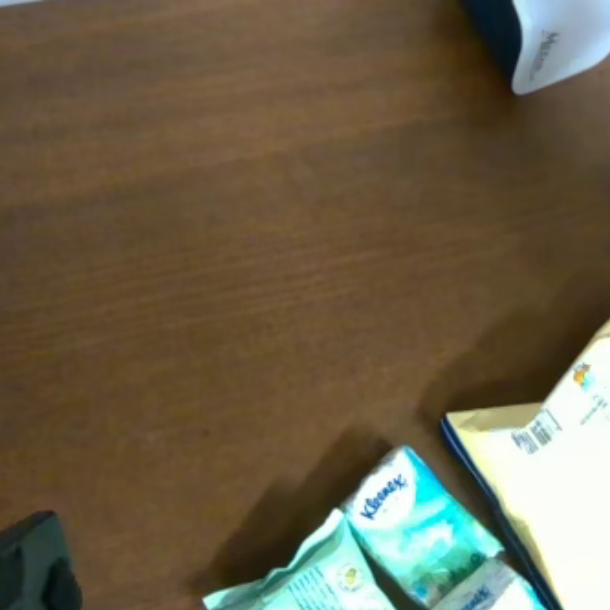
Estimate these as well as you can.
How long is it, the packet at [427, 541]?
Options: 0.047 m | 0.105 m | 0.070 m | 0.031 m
0.070 m
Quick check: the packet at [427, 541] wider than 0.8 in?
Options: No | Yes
Yes
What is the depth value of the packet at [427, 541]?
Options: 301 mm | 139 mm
301 mm
